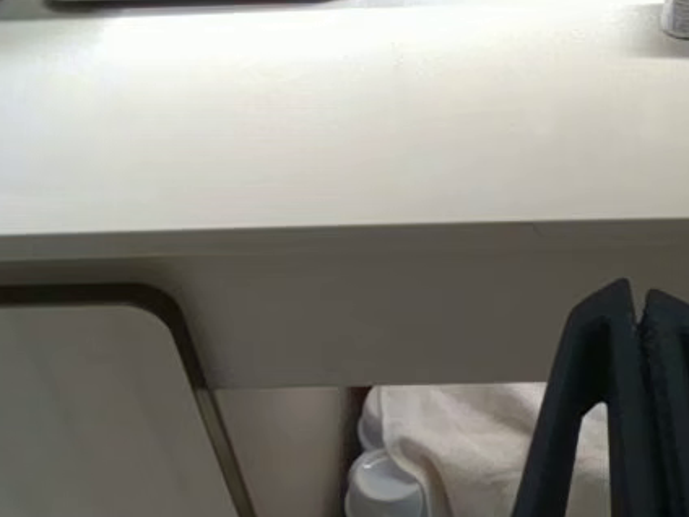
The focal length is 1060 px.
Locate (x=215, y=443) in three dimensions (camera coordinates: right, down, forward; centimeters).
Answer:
(-6.4, 9.5, 55.6)

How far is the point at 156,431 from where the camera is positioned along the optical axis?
0.553 m

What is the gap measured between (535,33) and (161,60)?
0.202 meters

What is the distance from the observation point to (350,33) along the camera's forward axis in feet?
2.008

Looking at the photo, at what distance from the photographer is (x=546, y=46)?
571 mm

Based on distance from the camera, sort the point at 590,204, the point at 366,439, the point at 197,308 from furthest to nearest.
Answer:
the point at 366,439
the point at 197,308
the point at 590,204

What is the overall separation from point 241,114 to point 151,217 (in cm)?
8.9

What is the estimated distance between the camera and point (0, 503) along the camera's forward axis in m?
0.609

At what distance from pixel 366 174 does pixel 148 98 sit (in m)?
0.144

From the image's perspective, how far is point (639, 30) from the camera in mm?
576

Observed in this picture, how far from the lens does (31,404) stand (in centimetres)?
55.3

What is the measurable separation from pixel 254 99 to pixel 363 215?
0.124 metres

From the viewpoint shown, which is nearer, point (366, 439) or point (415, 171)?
point (415, 171)

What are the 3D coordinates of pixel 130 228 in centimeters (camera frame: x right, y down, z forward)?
(-8.9, -1.2, 48.4)

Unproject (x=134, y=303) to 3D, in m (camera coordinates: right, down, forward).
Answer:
(-0.091, 0.021, 0.501)

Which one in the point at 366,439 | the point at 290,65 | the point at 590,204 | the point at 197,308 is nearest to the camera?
the point at 590,204

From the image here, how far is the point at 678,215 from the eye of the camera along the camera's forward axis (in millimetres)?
438

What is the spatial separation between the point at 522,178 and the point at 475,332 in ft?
0.247

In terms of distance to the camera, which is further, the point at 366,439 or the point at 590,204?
the point at 366,439

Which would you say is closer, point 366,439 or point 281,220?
point 281,220

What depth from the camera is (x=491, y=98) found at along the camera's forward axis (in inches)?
21.16

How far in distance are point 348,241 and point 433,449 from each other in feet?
1.085

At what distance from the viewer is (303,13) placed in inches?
25.10
